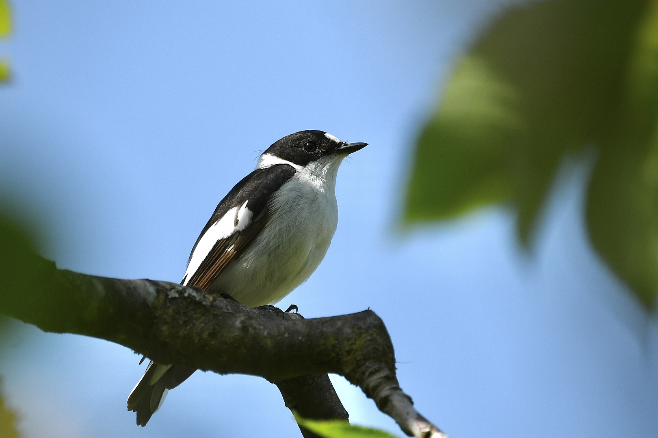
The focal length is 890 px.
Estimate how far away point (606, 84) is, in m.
0.14
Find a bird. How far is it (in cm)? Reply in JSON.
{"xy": [259, 240], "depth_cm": 30.4}
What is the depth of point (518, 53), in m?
0.14
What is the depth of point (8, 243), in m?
0.13
